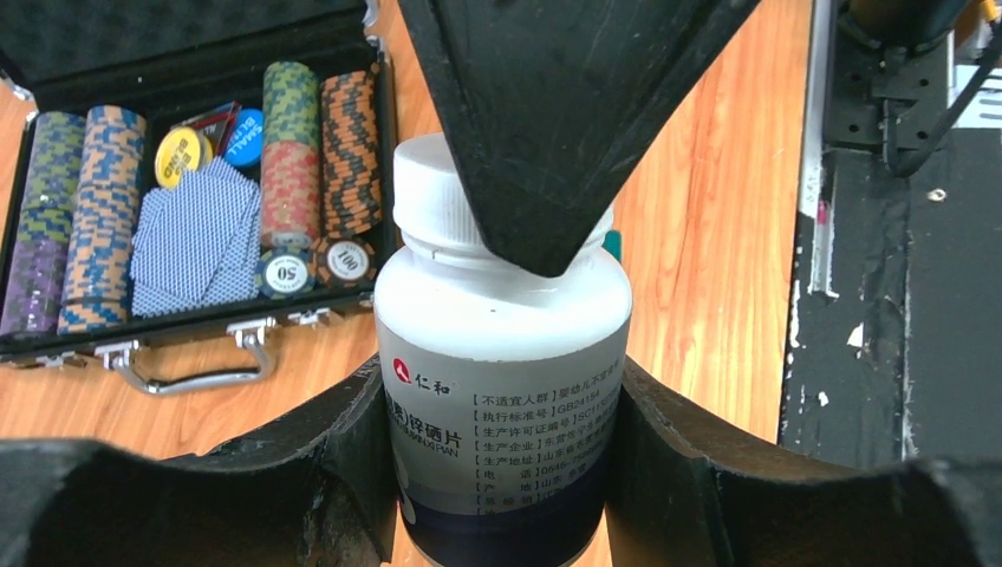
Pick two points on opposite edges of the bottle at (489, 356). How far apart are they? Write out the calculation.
Physical size ≈ 4.5 cm
Edge pixels: (379, 340), (621, 376)
Apparent size = √((621 − 379)² + (376 − 340)²) = 245 px
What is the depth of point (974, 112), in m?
0.331
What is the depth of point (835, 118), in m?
0.340
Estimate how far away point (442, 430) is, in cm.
8.8
